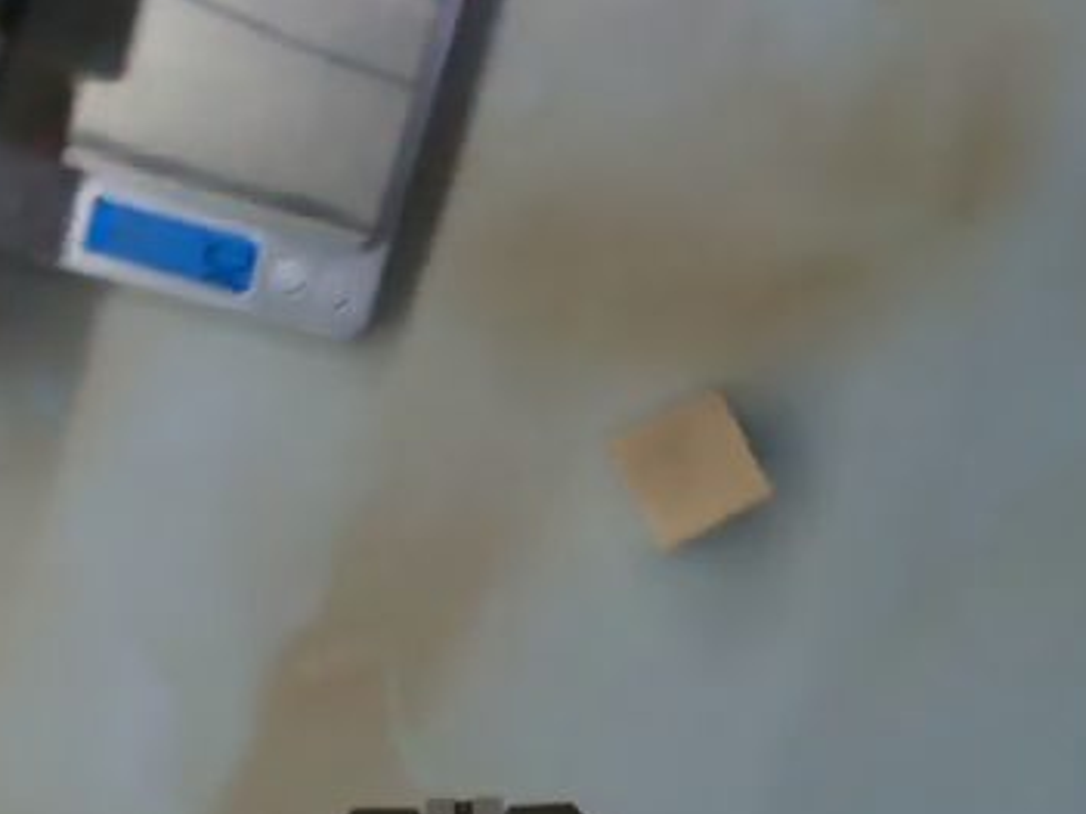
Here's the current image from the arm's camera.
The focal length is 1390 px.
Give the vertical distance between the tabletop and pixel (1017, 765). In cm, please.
0.0 centimeters
